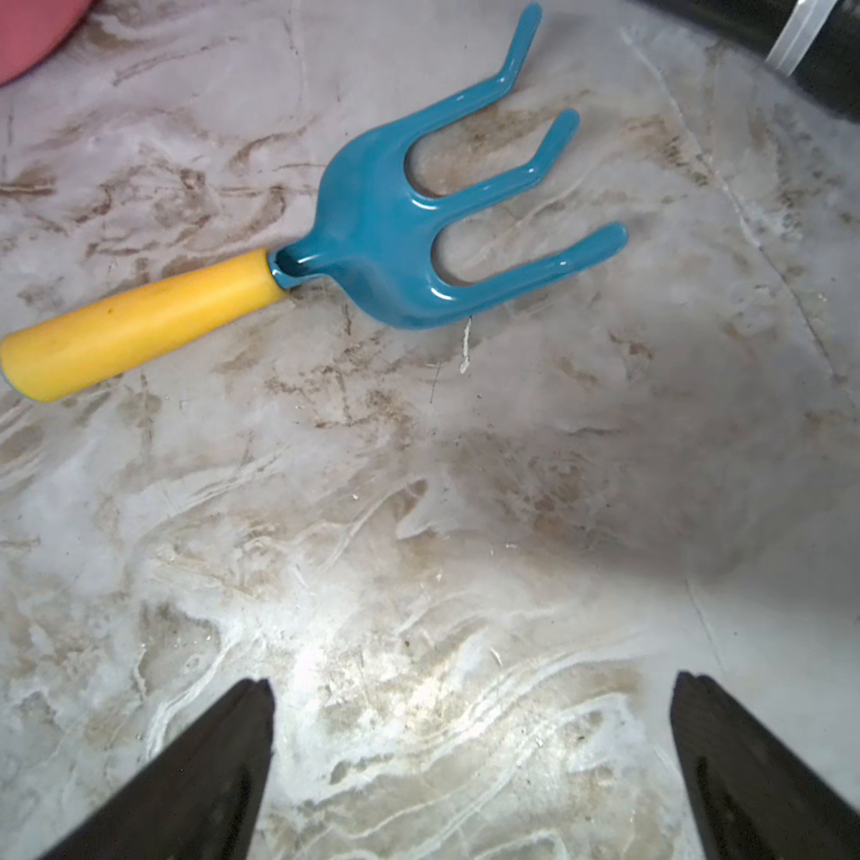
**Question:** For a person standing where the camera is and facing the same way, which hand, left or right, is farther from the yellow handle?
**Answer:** Right

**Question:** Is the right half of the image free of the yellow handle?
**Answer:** Yes

